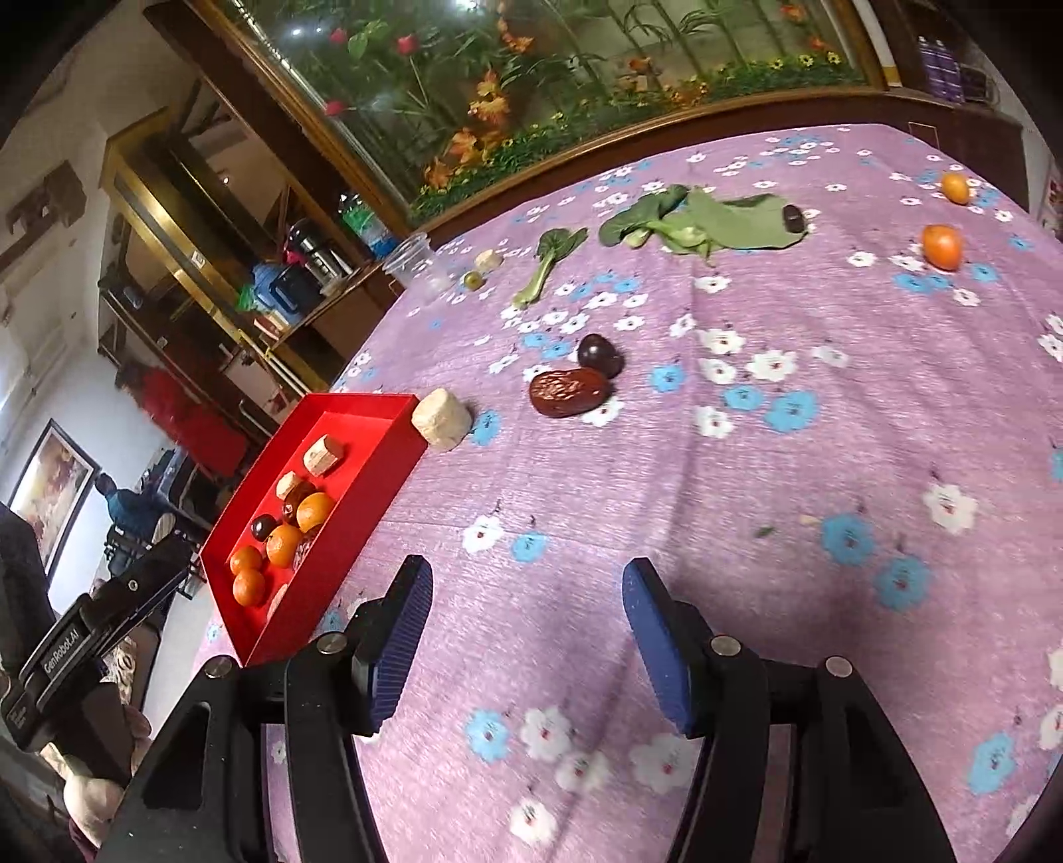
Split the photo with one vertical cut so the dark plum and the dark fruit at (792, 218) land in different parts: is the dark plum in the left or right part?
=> left
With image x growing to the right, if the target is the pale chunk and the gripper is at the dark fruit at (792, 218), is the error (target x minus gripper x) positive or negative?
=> negative
